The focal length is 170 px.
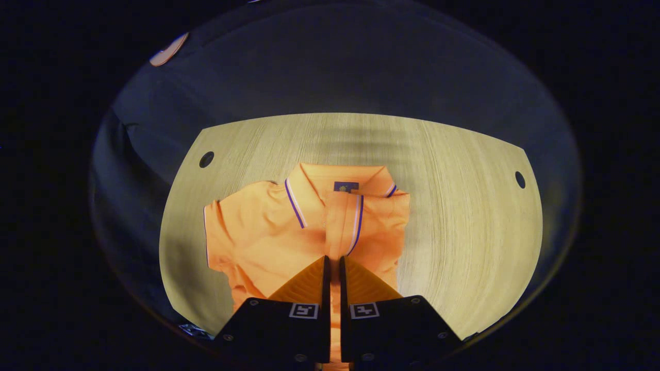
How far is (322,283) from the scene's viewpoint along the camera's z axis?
0.098 m

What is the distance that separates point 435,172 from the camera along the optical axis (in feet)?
0.824

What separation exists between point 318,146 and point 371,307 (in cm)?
29.5

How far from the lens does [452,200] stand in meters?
0.224

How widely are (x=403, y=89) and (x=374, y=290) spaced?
339 millimetres

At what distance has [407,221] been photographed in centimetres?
21.9

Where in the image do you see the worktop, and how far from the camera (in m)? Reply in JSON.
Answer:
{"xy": [463, 217], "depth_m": 0.208}

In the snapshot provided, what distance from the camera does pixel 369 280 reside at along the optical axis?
100 mm

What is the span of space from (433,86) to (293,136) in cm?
30.3

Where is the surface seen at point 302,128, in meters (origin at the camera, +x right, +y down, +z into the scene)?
(-0.060, -0.150, 0.331)

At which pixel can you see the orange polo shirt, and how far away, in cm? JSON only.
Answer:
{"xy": [268, 237], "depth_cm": 23.3}

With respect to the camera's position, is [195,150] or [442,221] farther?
[195,150]

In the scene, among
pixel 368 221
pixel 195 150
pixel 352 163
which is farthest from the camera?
pixel 195 150

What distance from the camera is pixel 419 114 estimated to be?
29.1cm

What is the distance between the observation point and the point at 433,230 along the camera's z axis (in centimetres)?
21.1

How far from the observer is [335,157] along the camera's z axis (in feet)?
0.953

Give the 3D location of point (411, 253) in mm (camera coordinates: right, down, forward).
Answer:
(116, 104, 202)

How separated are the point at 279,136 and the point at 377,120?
0.215 metres

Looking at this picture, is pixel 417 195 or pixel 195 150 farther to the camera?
pixel 195 150
